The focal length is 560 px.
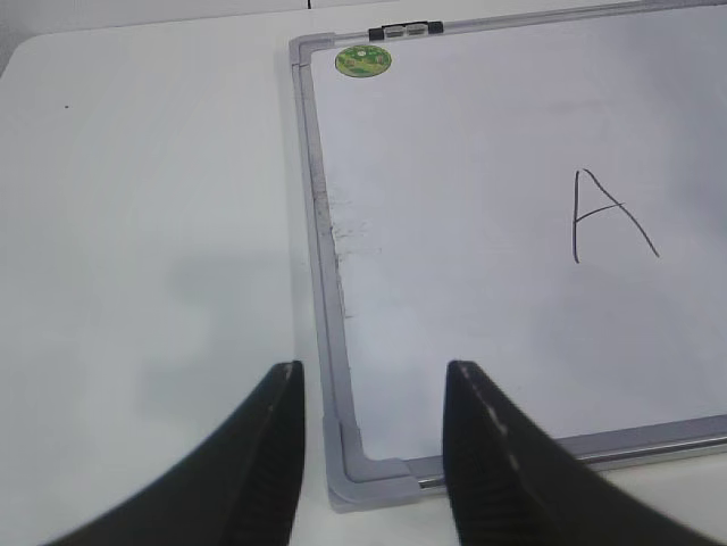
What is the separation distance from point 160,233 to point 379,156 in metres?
0.184

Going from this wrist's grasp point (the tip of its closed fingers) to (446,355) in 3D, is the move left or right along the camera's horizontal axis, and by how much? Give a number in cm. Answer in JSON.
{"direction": "right", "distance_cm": 4.9}

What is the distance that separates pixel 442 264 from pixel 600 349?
11.3cm

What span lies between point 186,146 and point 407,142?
0.628ft

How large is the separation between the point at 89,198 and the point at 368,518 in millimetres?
330

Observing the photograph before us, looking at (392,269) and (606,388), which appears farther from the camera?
(392,269)

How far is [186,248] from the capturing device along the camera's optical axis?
415 mm

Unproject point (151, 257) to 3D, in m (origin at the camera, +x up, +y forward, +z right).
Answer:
(-0.002, 0.411, -0.155)

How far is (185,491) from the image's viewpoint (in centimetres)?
7.2

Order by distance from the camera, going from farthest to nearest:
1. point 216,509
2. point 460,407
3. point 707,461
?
point 707,461, point 460,407, point 216,509

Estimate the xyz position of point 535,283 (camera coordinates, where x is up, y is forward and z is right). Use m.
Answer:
(-0.020, 0.376, 0.115)

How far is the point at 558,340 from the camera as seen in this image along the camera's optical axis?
1.141ft

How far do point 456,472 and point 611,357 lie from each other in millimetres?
269

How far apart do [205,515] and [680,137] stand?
1.636 feet

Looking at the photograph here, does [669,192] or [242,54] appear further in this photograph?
[242,54]

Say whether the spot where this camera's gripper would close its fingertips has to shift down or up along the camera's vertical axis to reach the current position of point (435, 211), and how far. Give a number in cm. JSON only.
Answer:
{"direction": "up", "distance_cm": 6.8}

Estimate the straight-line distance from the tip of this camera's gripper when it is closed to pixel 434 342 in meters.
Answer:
0.236

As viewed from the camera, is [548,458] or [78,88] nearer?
[548,458]

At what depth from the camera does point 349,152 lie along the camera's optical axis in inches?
18.48

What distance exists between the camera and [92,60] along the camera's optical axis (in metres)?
0.582

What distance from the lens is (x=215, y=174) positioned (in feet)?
1.525

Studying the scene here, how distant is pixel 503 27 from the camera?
1.907 ft

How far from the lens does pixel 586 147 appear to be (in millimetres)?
458

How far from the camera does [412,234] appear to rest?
0.408 m

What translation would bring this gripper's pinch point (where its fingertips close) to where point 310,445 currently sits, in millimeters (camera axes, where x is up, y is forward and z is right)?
(-72, 197, -33)

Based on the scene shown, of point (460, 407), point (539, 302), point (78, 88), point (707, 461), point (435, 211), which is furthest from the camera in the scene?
point (78, 88)

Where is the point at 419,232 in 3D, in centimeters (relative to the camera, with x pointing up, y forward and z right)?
(1.6, 40.9, 4.1)
